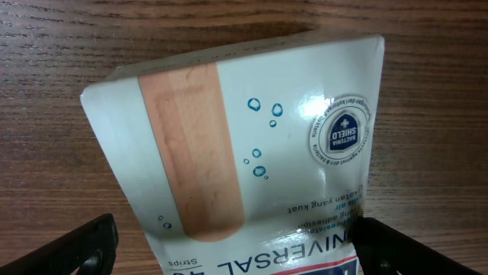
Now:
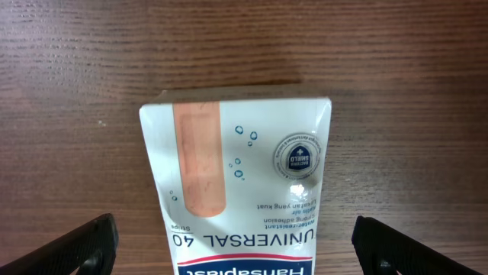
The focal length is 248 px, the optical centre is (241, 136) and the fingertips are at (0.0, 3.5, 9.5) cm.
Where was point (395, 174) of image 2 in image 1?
[405, 151]
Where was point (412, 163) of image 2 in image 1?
[426, 137]
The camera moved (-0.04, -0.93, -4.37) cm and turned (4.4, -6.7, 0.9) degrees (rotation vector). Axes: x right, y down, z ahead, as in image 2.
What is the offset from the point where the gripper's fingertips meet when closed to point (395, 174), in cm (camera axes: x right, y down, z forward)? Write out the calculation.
Match in image 1: (405, 151)
Lens distortion: small
Corrected for the turn = (405, 151) rotated by (-4.4, 6.7, -0.9) degrees = (452, 169)
Shift in x = 452 - 395 = 57 px
Pixels from centre = 452 - 241 = 211 px
Depth = (focal length * move right - pixels from centre * move ahead) / shift = (248 * (-0.04) - 211 * (-4.37)) / 57 = (-9.92 - (-922.07)) / 57 = 912.15 / 57 = 16.0 cm
Right of the camera = (x - centre x) * depth / focal length = (395 - 241) * 16.0 / 248 = 9.9 cm
Down from the camera = (y - centre y) * depth / focal length = (174 - 136) * 16.0 / 248 = 2.5 cm
Offset = (right, down, depth) - fingertips = (9.9, 2.5, 16.0) - (0.0, 3.5, 9.5) = (9.9, -1.0, 6.5) cm
Between the fingers? no
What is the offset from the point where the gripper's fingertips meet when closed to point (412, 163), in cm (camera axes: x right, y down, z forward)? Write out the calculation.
Match in image 1: (426, 137)
Lens distortion: small
Corrected for the turn = (426, 137) rotated by (-4.4, 6.7, -0.9) degrees = (477, 154)
Shift in x = 477 - 412 = 65 px
Pixels from centre = 477 - 241 = 236 px
Depth = (focal length * move right - pixels from centre * move ahead) / shift = (248 * (-0.04) - 236 * (-4.37)) / 65 = (-9.92 - (-1031.32)) / 65 = 1021.4 / 65 = 15.7 cm
Right of the camera = (x - centre x) * depth / focal length = (412 - 241) * 15.7 / 248 = 10.8 cm
Down from the camera = (y - centre y) * depth / focal length = (163 - 136) * 15.7 / 248 = 1.7 cm
Offset = (right, down, depth) - fingertips = (10.8, 1.7, 15.7) - (0.0, 3.5, 9.5) = (10.8, -1.8, 6.2) cm
Between the fingers? no
